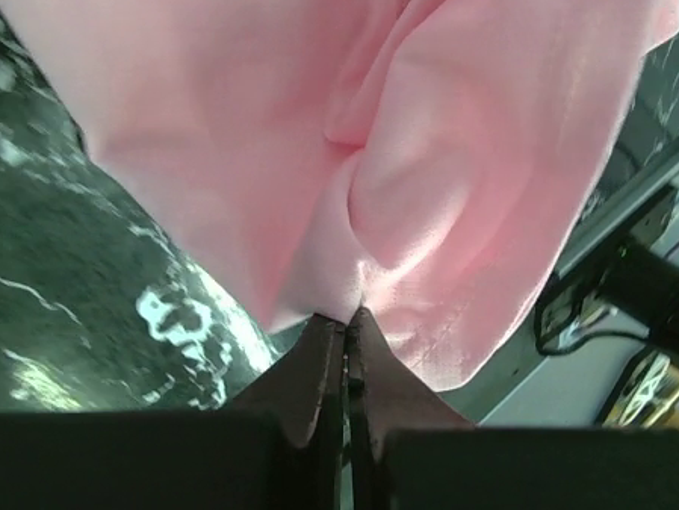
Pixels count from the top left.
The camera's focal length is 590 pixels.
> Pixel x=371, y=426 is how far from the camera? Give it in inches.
I'd estimate 3.0 in.
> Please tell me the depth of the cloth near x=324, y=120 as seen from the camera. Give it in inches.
Approximately 8.8 in.
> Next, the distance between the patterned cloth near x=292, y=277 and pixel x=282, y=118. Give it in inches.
This image doesn't seem to have a patterned cloth in it.
